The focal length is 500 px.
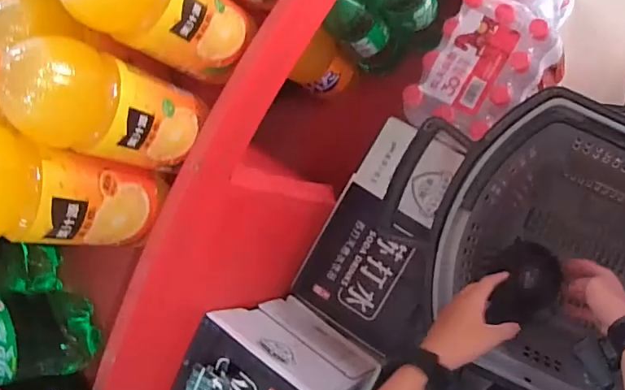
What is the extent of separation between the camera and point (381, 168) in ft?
2.53

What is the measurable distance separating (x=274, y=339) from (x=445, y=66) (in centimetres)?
46.1

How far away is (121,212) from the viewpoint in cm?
45.1

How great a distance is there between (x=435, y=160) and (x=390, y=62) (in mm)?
237

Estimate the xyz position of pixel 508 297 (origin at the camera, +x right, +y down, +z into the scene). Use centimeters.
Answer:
(27.0, 14.9, 65.5)

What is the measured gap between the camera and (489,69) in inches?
26.50

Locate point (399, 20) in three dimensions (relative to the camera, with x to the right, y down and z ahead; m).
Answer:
(0.128, -0.274, 0.742)

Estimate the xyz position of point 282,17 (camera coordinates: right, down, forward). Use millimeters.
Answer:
(-34, -166, 457)

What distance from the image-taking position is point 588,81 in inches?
44.34

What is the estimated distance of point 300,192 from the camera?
27.25 inches

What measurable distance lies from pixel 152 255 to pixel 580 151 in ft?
1.91

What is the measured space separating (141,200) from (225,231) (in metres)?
0.13

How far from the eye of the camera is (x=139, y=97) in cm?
40.5

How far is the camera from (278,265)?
0.73 m

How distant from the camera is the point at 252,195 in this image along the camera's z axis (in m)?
0.59

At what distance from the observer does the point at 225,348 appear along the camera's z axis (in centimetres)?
61.6
